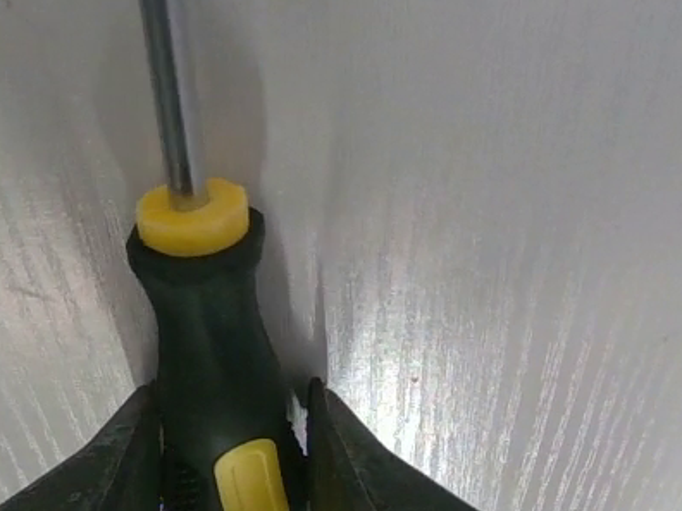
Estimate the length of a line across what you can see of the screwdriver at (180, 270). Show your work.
Real size ≈ 1.9 cm
Edge pixels: (137, 276), (258, 260)
Size in the image = √((258 − 137)² + (276 − 260)²) = 122 px
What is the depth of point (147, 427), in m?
0.120
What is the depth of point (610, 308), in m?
0.136
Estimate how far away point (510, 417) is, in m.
0.155
